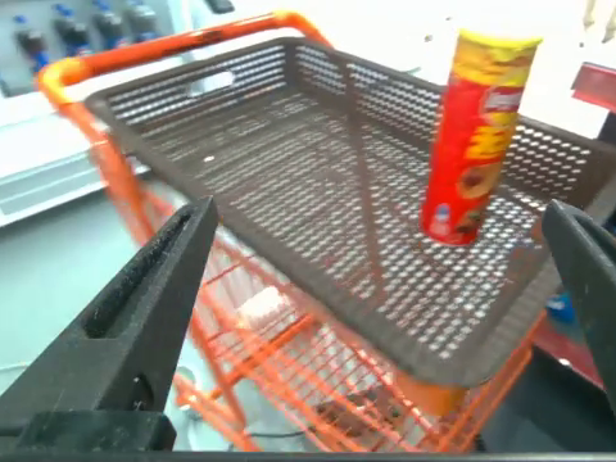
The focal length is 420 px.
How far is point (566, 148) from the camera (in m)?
0.457
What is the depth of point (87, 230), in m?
1.433
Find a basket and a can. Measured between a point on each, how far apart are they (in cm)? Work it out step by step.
Basket: at (257, 167), depth ≈ 52.7 cm
Can: at (478, 135), depth ≈ 34.3 cm
Difference across the image ≈ 21.9 cm
Depth difference = 52.7 - 34.3 = 18.4 cm
Straight-line distance = √(difference across the image² + depth difference²) = √(21.9² + 18.4²) = 28.6 cm
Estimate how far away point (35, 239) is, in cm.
138.6
